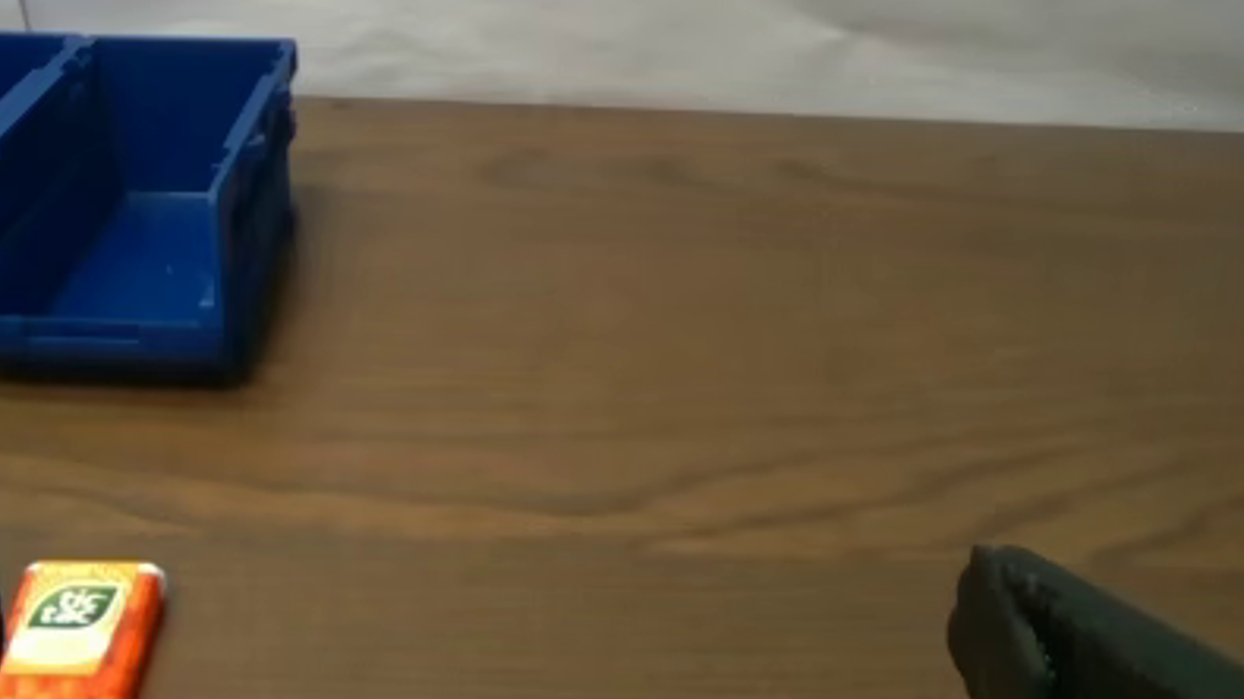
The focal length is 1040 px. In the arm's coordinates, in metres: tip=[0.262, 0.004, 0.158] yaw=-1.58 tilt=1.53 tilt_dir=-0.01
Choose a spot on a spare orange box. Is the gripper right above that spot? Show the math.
Spare orange box: pixel (61, 665)
Where the gripper would land: below the picture
Gap right in the picture ≈ -0.105 m
Gap up in the picture ≈ 0.095 m
Picture right, in the arm's axes = (cos(yaw), sin(yaw)) = (cos(-1.58), sin(-1.58)) = (-0.009, -1.000)
Picture up, in the arm's axes = (-sin(yaw), cos(yaw)) = (1.000, -0.009)
Move = gap right × picture right + gap up × picture up = -0.105 × (-0.009, -1.000) + 0.095 × (1.000, -0.009) = (0.096, 0.104) m
New position = tip + move = (0.262, 0.004) + (0.096, 0.104) = (0.358, 0.108) m
Distance to move = √(0.096² + 0.104²) = 0.142 m
Lined up (within 0.02 m)? 0.142 ≥ 0.02, so no
